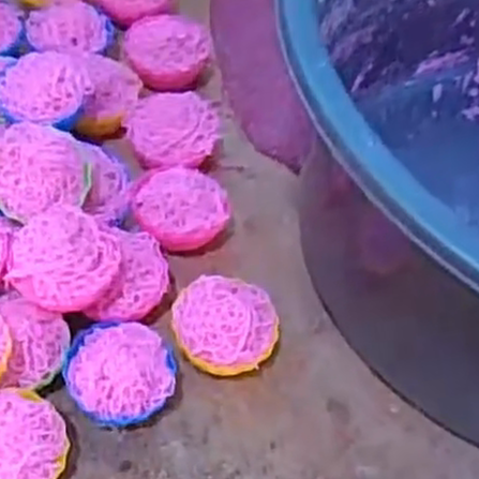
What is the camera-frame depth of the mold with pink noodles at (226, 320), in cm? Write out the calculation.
Edges: (171, 326), (280, 326)
True span across the line of sight ≈ 6.4 cm
Apparent span = 280 - 171 = 109 px
Focal length ≈ 790 px
Depth = focal length · true span / apparent span = 790 · 6.4 / 109 = 46.4 cm
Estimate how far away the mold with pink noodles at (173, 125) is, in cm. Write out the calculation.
Edges: (126, 129), (219, 129)
True span across the line of sight ≈ 6.4 cm
Apparent span = 219 - 126 = 93 px
Depth = focal length · true span / apparent span = 790 · 6.4 / 93 = 54.4 cm
